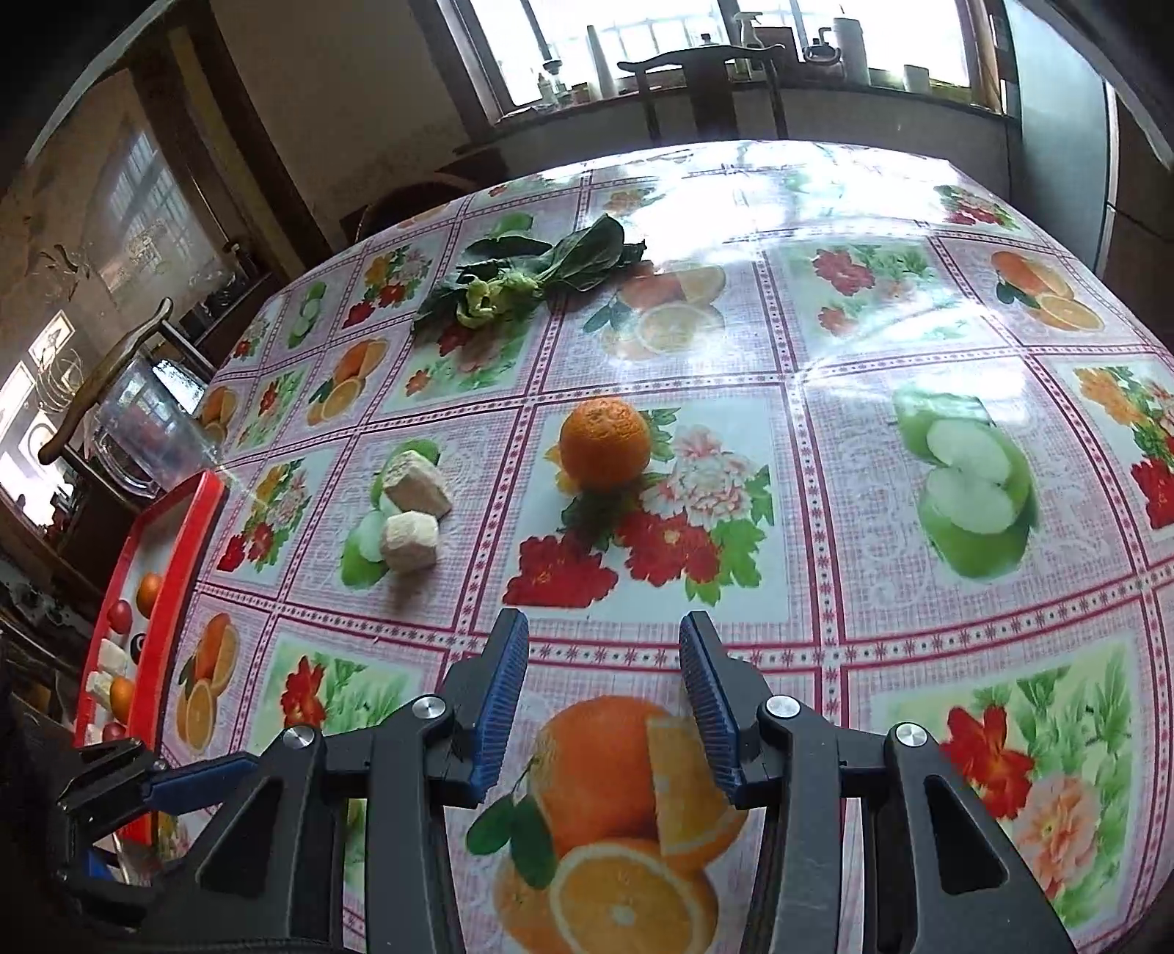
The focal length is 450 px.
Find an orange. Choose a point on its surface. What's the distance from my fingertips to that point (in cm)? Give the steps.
Where the fingertips would meet: pixel (602, 629), depth: about 12.9 cm
Orange: pixel (605, 442), depth: about 15.7 cm
Forward = object depth - fingertip depth = 15.7 - 12.9 = 2.8 cm
Right of the fingertips: about 0.1 cm
Down from the fingertips: about -5.8 cm
Distance = sqrt(forward^2 + right^2 + down^2) = sqrt(2.8^2 + 0.1^2 + (-5.8)^2) = 6.4 cm
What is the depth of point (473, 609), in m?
0.161
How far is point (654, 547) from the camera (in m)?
0.155
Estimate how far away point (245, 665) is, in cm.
17.4
